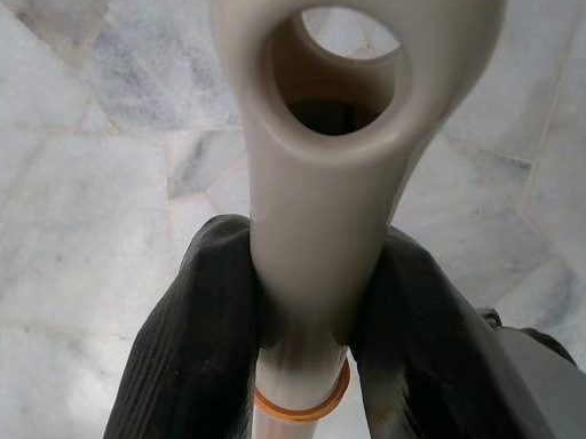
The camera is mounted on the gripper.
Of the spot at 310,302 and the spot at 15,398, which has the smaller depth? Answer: The spot at 310,302
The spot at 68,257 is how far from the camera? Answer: Approx. 28.2 in
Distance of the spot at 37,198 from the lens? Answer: Approx. 28.2 in
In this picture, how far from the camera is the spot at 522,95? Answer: Approx. 25.3 in
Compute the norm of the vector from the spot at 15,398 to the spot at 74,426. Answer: Approx. 4.4 in
